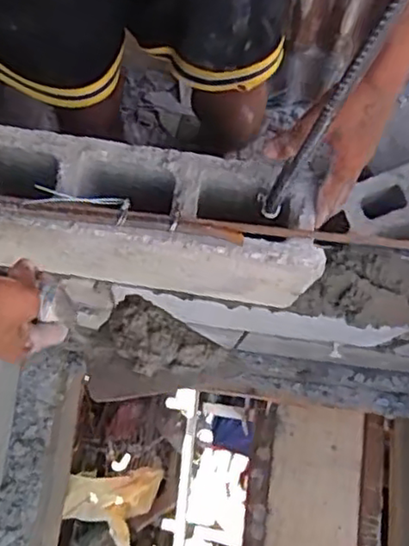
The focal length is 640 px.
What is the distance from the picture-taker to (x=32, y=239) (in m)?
0.64

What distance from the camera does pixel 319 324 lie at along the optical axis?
886 mm

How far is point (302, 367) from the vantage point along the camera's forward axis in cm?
123.0

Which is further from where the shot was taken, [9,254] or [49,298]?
[9,254]

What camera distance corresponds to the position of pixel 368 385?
1.25 metres

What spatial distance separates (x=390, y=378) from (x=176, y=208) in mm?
787

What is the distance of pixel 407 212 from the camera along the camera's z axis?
1.13 metres

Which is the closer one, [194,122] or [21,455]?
[21,455]

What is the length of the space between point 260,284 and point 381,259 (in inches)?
7.62

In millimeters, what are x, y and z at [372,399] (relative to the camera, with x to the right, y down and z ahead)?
(341, 257, 1321)

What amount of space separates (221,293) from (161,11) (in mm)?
321

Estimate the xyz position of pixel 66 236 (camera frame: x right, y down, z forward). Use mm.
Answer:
(-132, -35, 606)

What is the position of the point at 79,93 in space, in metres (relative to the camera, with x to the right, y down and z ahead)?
(-0.140, -0.200, 0.698)

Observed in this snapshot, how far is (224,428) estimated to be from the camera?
2670 mm

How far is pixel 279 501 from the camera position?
1.53 m

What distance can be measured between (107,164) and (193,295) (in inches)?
9.43

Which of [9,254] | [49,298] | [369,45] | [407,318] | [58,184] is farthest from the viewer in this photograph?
[407,318]

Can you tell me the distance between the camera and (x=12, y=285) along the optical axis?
0.45 m

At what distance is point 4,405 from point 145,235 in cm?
64.6

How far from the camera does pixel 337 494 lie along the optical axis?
151.5cm

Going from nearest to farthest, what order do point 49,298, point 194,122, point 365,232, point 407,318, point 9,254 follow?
1. point 49,298
2. point 9,254
3. point 407,318
4. point 365,232
5. point 194,122

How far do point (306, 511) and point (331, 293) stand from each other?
2.943 ft
